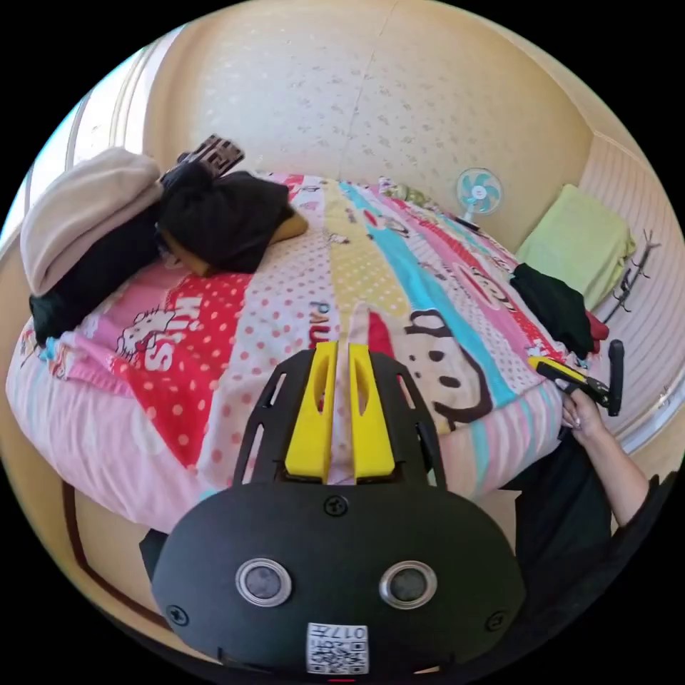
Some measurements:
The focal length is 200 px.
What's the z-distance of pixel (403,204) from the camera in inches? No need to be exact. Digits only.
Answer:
45
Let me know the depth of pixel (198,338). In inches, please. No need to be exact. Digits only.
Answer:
8
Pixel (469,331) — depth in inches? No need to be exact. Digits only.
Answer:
13
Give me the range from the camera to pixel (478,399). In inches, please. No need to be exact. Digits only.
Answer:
9
